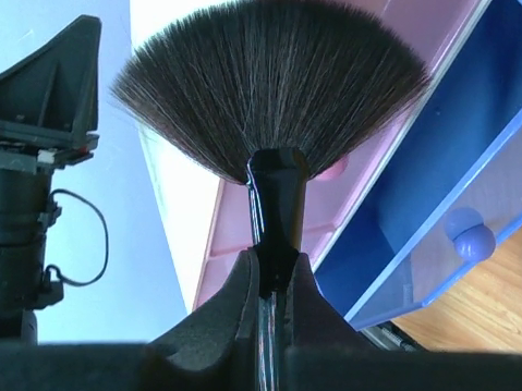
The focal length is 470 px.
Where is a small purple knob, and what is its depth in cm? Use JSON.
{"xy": [475, 242], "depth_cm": 22.4}
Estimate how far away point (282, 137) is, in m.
0.122
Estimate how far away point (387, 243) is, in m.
0.349
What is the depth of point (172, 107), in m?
0.122
